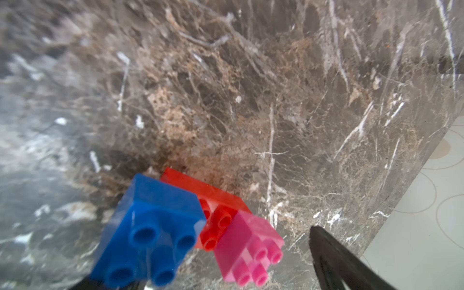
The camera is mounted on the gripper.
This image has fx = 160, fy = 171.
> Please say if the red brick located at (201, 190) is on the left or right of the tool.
Left
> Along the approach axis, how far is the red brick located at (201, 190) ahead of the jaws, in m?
0.011 meters
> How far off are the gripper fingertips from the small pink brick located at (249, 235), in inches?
0.4 inches
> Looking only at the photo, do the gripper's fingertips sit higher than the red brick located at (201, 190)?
No
